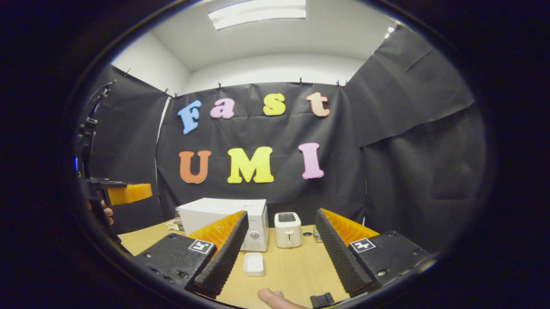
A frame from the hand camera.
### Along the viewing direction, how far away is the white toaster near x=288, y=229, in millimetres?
562 millimetres

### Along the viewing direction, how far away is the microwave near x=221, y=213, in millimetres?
534 millimetres

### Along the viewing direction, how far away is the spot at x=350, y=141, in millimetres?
1073 millimetres

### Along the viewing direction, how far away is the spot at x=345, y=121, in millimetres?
1118 millimetres

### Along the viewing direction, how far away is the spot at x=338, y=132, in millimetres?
1103 millimetres

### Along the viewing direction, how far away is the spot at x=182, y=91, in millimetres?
1484 millimetres

